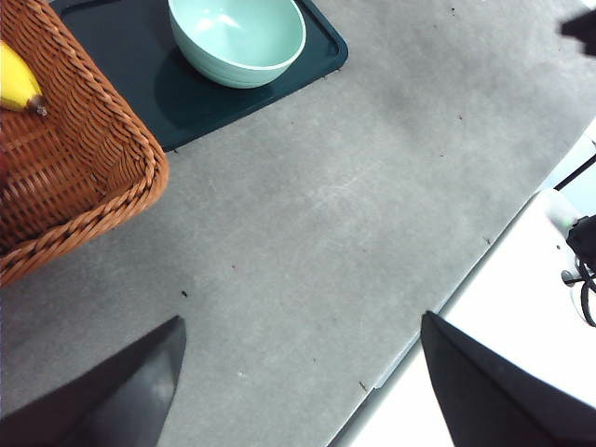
required lateral move for the banana: left
required lateral move for the brown woven basket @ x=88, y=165: left
fingertip advance needed to reach the brown woven basket (cm): 20.3
